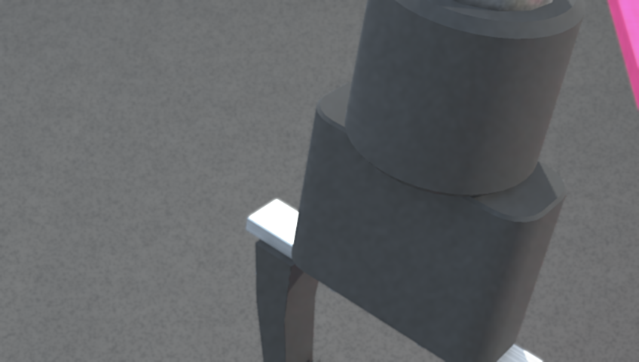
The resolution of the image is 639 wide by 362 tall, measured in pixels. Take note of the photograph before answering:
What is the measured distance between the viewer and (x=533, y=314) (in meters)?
1.957

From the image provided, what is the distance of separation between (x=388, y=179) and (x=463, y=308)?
0.043m

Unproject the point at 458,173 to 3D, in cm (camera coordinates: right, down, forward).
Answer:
(3.7, -0.2, 30.6)

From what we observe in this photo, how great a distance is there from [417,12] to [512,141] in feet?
0.148

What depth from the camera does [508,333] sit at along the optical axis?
1.129 feet

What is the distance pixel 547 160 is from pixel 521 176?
2010 mm

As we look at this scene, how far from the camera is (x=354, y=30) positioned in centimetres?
264.5

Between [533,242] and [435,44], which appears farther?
[533,242]

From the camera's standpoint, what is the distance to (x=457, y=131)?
11.74 inches

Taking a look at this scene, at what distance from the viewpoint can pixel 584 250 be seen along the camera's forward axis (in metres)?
2.086

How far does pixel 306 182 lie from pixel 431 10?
8.8 centimetres

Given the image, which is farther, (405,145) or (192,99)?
(192,99)

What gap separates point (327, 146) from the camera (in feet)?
1.116

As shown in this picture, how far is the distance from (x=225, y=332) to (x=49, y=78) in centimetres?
84.4

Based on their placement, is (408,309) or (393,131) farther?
(408,309)

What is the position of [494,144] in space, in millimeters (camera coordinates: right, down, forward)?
(46, -10, 302)

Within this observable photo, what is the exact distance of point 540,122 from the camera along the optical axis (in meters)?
0.308

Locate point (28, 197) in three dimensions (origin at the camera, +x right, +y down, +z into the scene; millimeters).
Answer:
(-548, 30, 2166)

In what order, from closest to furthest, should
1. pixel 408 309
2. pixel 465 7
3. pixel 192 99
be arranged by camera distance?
pixel 465 7
pixel 408 309
pixel 192 99

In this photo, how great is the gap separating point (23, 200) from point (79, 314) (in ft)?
1.071

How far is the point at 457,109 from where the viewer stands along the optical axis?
11.59 inches

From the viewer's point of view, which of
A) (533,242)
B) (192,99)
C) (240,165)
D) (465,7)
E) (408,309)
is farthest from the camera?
(192,99)

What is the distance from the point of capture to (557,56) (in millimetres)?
294
